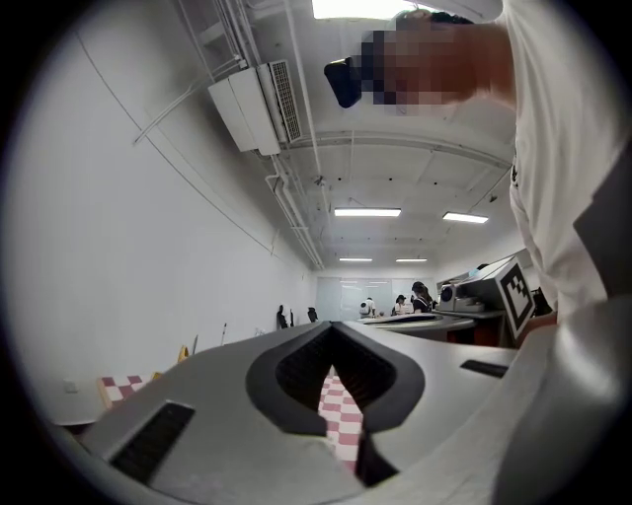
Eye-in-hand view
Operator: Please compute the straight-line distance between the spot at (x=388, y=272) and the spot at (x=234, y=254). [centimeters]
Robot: 443.3cm
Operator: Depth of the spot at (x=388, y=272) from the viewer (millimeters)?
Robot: 4662mm
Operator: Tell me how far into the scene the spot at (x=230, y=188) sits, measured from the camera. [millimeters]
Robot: 1540mm
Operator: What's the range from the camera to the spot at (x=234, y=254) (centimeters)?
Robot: 171.4cm
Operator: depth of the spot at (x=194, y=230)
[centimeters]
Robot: 113.8cm
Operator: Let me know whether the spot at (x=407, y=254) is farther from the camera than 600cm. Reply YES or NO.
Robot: NO
